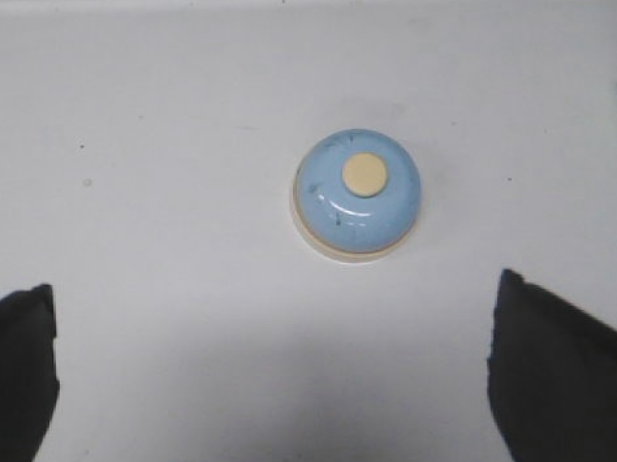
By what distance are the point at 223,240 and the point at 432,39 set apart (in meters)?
0.158

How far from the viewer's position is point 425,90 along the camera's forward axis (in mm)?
339

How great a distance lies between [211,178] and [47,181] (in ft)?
0.267

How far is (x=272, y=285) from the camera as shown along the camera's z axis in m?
0.310

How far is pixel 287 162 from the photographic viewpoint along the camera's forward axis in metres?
0.325

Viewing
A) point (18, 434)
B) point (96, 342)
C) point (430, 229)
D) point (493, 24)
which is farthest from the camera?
point (493, 24)

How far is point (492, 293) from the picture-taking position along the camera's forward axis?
1.039ft

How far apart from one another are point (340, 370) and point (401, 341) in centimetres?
3.2

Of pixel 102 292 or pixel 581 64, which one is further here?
pixel 581 64

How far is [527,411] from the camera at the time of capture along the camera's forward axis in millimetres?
97

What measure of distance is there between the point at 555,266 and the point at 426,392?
8.9 cm

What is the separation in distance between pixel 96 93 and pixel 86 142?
0.028 meters

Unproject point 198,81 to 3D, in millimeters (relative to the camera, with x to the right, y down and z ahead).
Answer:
(-58, -79, 331)

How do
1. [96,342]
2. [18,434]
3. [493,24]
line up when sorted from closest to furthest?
[18,434], [96,342], [493,24]

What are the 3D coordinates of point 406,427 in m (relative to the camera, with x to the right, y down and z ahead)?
(0.044, 0.088, 0.299)

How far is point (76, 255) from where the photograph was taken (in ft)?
1.001

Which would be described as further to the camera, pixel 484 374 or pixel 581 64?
pixel 581 64

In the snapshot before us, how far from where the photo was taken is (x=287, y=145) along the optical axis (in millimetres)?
327

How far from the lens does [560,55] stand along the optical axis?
1.138 ft

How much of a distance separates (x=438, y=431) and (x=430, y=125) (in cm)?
14.9

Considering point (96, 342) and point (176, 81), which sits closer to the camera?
point (96, 342)

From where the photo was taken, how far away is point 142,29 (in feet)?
1.098

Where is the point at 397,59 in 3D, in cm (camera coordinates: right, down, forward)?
(4.8, -9.3, 34.2)
